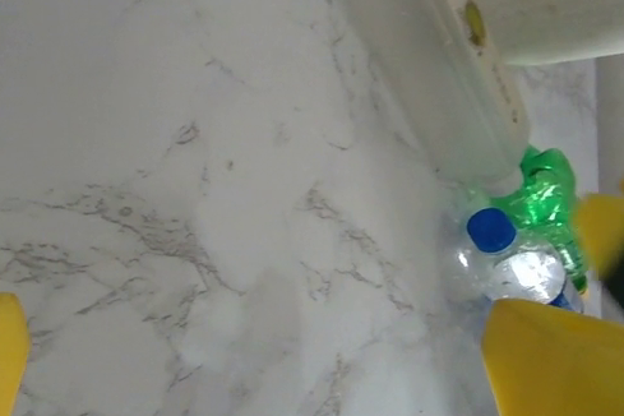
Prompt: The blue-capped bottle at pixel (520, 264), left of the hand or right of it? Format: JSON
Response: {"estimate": "right"}

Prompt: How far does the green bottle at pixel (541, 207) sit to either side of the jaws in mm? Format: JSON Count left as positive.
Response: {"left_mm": -219}

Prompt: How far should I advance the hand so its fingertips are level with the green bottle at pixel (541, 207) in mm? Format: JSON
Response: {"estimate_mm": 252}

